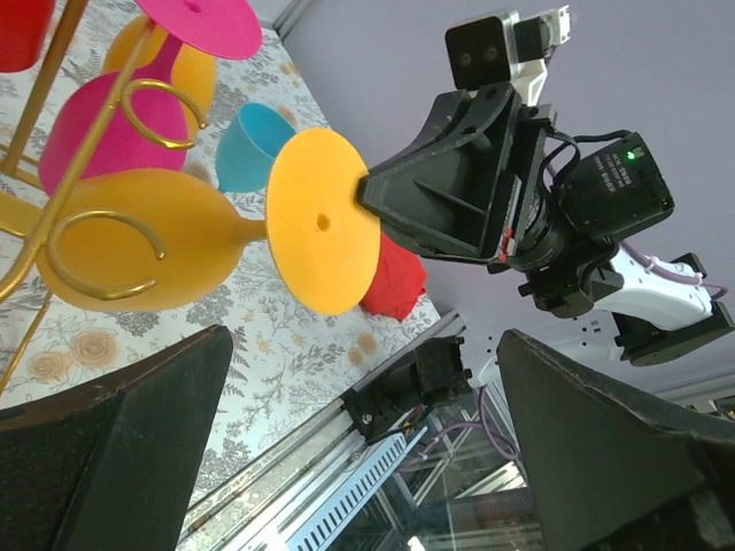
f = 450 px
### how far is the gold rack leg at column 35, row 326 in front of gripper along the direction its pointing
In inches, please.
5.3 inches

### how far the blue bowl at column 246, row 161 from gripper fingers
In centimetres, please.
39.5 centimetres

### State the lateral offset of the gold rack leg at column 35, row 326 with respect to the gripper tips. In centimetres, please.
Left: 28.6 centimetres

